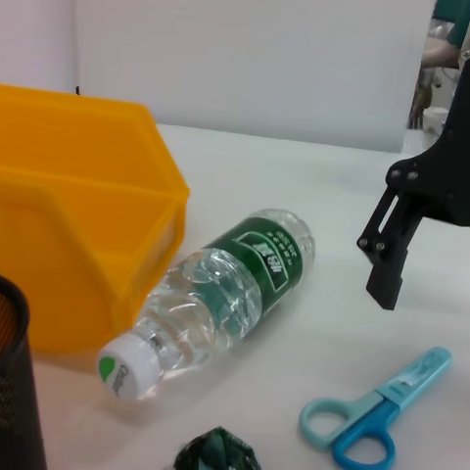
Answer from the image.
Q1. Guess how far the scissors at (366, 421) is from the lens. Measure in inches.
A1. 13 in

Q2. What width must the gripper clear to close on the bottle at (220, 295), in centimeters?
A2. 6 cm

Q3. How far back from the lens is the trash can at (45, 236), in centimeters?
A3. 31 cm

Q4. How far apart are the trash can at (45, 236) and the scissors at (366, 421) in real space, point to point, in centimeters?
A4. 20 cm

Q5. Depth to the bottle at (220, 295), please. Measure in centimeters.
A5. 35 cm

